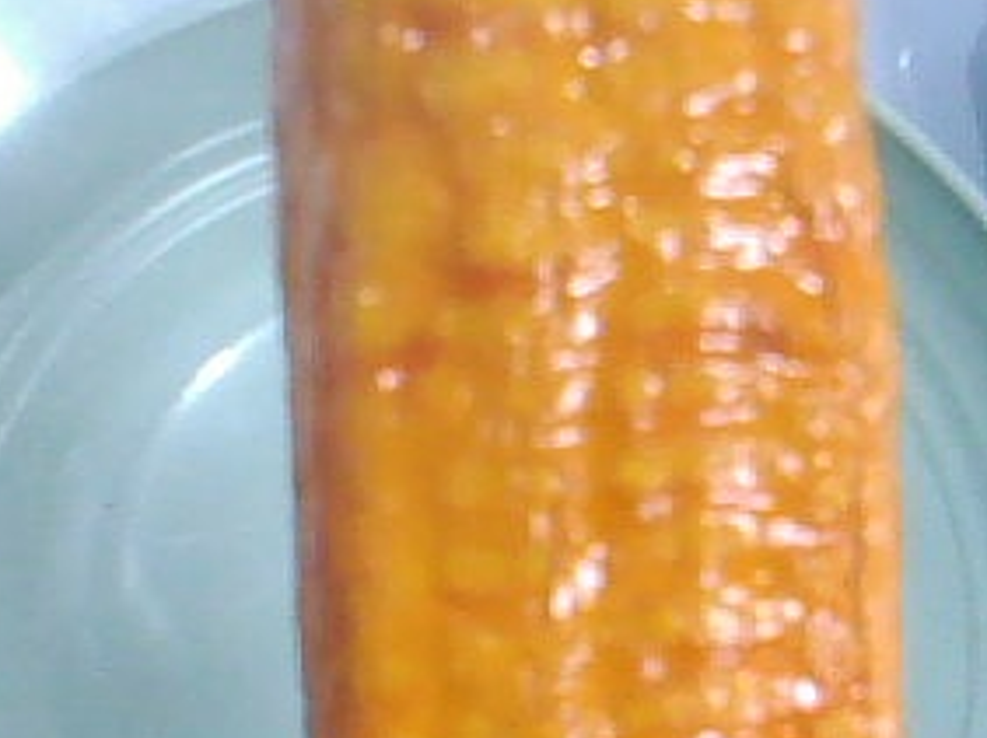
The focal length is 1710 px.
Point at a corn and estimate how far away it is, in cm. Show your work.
Position in the image: (600, 690)
Edges: (307, 624), (901, 590)
Size in the image = √((901 - 307)² + (624 - 590)²) = 595 px
Actual size ≈ 3.2 cm
Distance from the camera = focal length · actual size / size in the image = 1710 · 3.2 / 595 = 9.2 cm
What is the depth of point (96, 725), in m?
0.256
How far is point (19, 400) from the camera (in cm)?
25.9
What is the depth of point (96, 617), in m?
0.259
